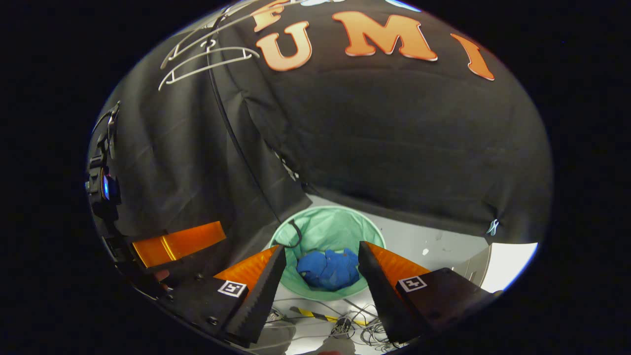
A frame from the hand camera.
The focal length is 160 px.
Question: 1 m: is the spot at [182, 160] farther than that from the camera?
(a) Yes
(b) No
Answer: (b)

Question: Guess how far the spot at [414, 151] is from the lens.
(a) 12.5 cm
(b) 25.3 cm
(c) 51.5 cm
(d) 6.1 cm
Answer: (c)

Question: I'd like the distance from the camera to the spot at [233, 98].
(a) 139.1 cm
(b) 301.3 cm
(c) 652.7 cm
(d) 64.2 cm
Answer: (d)

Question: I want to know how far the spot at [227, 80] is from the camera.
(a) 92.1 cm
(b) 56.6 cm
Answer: (b)

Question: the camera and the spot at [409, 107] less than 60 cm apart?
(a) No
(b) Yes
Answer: (b)

